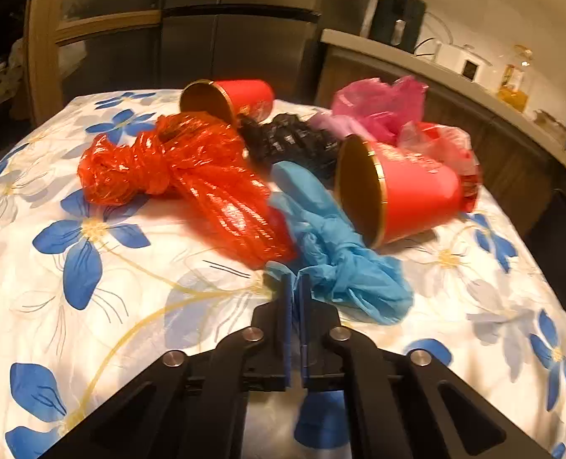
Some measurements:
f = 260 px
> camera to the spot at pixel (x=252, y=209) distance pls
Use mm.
The spot at pixel (x=252, y=209) sits about 139 mm away.
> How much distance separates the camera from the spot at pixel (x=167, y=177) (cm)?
The camera is 13.7 cm from the spot at pixel (x=167, y=177).
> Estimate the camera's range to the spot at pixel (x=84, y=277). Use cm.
It's 10.9 cm away.
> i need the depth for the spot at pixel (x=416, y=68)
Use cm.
Around 60.7 cm.
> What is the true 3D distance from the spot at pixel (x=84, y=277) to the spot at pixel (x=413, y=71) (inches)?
The distance is about 35.3 in.
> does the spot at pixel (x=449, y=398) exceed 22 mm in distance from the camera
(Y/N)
Y.
